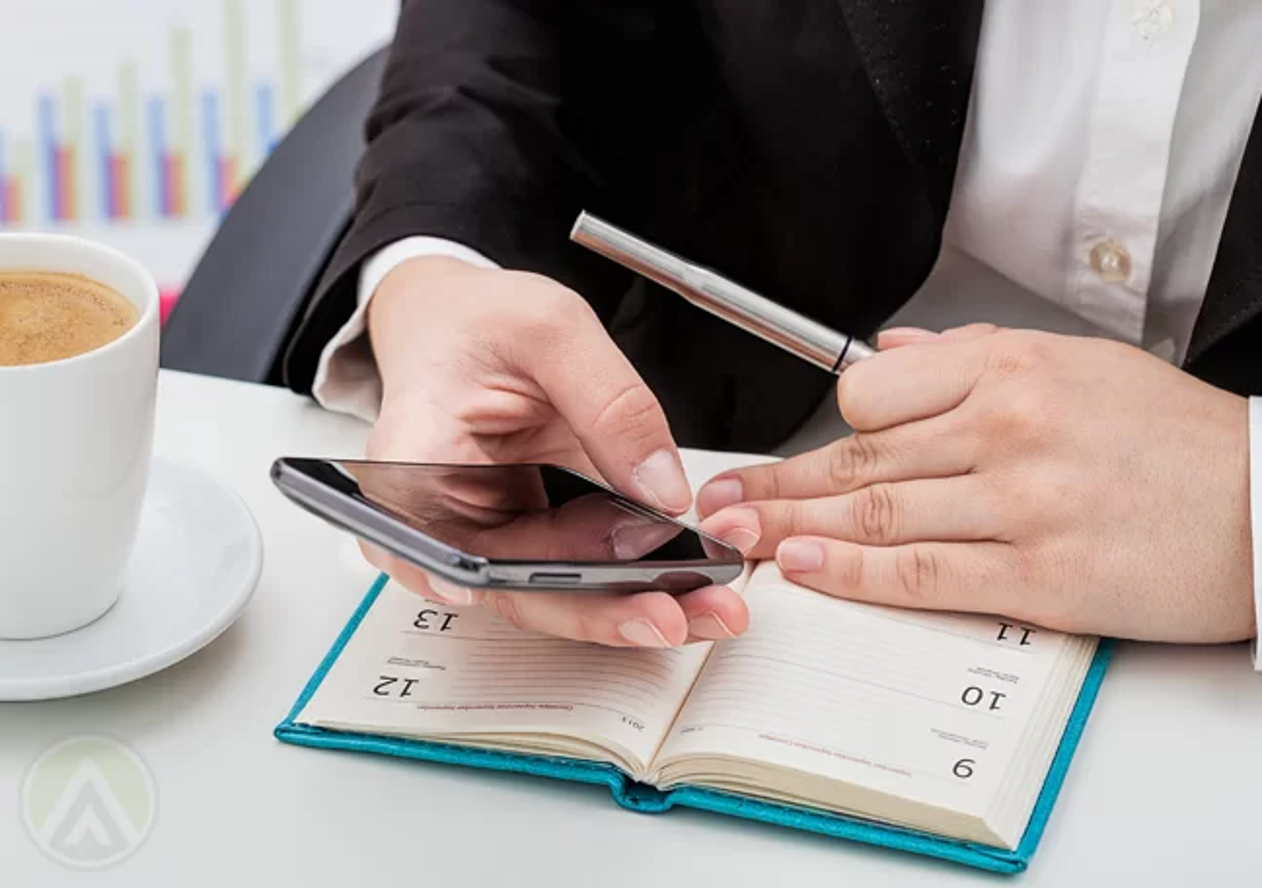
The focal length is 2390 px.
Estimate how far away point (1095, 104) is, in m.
0.790
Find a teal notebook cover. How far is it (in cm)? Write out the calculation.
Position in the image: (707, 799)
Edge pixels: (281, 723), (1046, 816)
Apparent span = sqrt((1046 - 281)**2 + (816 - 723)**2) = 771 px
Real span ~ 20.3 cm
Distance from the camera = focal length * real span / apparent span = 2390 * 20.3 / 771 = 62.9 cm
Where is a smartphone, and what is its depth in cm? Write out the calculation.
Position in the image: (509, 524)
Edge pixels: (275, 481), (742, 567)
Apparent span = sqrt((742 - 275)**2 + (567 - 481)**2) = 475 px
Real span ~ 12.6 cm
Distance from the camera = focal length * real span / apparent span = 2390 * 12.6 / 475 = 63.4 cm
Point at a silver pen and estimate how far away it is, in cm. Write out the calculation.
Position in the image: (723, 298)
Edge pixels: (575, 224), (867, 357)
Apparent span = sqrt((867 - 575)**2 + (357 - 224)**2) = 321 px
Real span ~ 10.1 cm
Distance from the camera = focal length * real span / apparent span = 2390 * 10.1 / 321 = 75.2 cm
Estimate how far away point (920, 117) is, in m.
0.805
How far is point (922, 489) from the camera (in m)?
0.706
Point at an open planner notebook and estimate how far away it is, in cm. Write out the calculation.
Position in the image: (739, 709)
Edge pixels: (312, 680), (1077, 733)
Apparent span = sqrt((1077 - 312)**2 + (733 - 680)**2) = 767 px
Real span ~ 20.9 cm
Distance from the camera = focal length * real span / apparent span = 2390 * 20.9 / 767 = 65.1 cm
